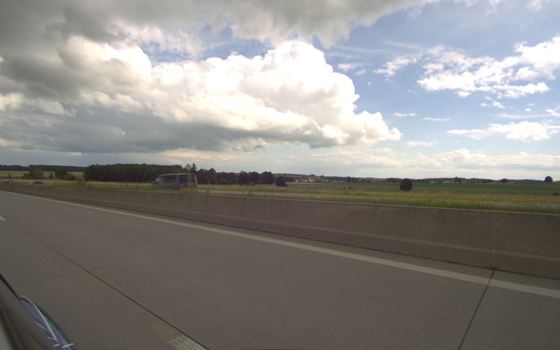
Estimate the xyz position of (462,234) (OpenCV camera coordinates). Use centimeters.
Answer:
(320, 101, 500)

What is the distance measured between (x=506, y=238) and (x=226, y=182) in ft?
53.3

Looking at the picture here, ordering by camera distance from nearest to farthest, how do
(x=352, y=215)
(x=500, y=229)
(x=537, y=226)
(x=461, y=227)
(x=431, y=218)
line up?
(x=537, y=226)
(x=500, y=229)
(x=461, y=227)
(x=431, y=218)
(x=352, y=215)

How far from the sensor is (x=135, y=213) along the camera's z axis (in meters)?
12.6

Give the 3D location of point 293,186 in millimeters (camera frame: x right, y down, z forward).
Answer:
(2306, 1543, 36917)

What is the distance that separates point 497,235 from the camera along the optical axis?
4.70 metres

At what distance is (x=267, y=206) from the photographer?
26.6ft

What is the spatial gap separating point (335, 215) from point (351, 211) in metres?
0.39

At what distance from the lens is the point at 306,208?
23.7 feet

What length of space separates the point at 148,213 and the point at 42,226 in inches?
146

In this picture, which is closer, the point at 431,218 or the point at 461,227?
the point at 461,227

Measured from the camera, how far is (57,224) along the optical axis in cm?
973

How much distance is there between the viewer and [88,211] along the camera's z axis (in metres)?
13.2

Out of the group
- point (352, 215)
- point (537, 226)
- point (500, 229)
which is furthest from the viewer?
point (352, 215)

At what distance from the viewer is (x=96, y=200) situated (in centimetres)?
1697

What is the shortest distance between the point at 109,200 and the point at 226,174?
6.89 meters

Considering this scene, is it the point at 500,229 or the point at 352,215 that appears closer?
the point at 500,229

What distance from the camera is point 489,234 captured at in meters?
4.76

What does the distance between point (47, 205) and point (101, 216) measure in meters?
8.60

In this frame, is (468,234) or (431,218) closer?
(468,234)

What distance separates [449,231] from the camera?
202 inches

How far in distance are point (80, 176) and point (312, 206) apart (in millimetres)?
23237

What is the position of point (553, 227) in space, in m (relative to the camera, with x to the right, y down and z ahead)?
(4.09, 0.76, 4.28)
